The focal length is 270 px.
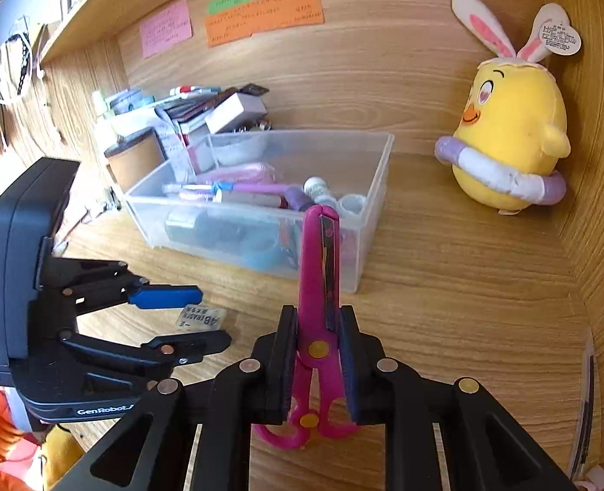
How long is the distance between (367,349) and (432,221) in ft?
0.695

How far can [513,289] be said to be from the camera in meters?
0.173

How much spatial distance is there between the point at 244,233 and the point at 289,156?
159 millimetres

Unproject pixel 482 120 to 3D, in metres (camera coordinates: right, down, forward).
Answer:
(0.174, -0.123, 0.195)

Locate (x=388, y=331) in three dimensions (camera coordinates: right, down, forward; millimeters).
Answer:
(61, 61, 176)

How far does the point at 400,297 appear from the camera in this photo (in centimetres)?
19.6

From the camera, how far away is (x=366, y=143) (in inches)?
10.63

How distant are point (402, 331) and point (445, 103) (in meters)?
0.321

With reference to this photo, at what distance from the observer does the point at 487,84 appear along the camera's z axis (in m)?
0.183

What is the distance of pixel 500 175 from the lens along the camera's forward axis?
17.7 cm

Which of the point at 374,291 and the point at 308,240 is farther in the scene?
the point at 374,291

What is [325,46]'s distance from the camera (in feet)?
1.010

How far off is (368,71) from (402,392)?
1.277 feet

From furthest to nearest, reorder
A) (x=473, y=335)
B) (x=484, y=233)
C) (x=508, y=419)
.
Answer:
(x=484, y=233) → (x=473, y=335) → (x=508, y=419)

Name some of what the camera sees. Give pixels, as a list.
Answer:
- clear storage bin [375, 204]

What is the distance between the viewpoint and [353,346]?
8.9cm

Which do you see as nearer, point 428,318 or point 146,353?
point 146,353

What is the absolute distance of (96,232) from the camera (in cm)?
36.3
